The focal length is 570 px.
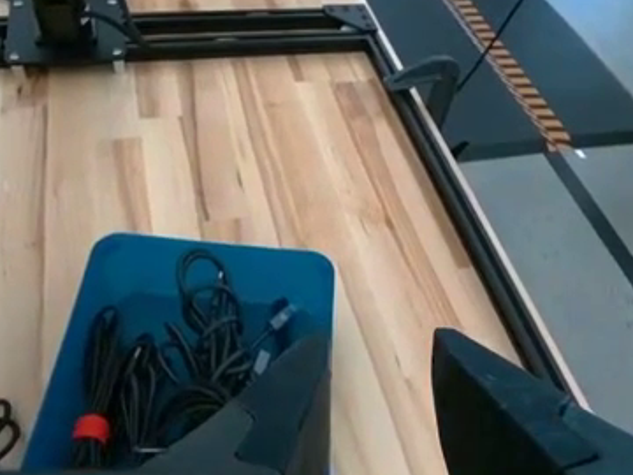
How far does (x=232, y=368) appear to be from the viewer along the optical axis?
1.379 feet

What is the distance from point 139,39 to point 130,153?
16.9 cm

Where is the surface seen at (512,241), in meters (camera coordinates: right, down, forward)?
(0.613, 0.014, 1.761)

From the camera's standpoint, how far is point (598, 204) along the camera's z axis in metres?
1.924

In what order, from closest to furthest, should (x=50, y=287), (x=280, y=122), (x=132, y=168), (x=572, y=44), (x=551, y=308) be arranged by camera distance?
(x=50, y=287)
(x=132, y=168)
(x=280, y=122)
(x=551, y=308)
(x=572, y=44)

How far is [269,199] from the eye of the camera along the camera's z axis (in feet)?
1.908

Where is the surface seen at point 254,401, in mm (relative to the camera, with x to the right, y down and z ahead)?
(-8, 21, 73)

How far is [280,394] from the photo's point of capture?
0.075 metres

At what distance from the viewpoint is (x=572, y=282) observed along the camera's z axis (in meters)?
1.695

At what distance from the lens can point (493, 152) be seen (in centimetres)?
202.9

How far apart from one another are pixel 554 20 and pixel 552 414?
302.7 cm

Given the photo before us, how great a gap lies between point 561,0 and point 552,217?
1534 mm

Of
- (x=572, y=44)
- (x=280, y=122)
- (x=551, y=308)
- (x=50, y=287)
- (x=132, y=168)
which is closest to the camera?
(x=50, y=287)

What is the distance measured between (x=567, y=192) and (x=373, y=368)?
1.696 m

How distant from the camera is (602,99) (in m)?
2.323

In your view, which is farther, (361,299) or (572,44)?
(572,44)

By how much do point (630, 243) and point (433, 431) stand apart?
5.484ft

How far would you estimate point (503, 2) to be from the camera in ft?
8.958

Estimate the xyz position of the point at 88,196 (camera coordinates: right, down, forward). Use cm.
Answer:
(-21.9, -4.0, 55.6)

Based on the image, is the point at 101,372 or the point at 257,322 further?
the point at 257,322

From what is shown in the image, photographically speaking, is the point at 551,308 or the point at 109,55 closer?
the point at 109,55

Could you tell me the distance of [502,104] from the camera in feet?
7.245

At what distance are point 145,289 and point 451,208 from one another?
1.039 ft
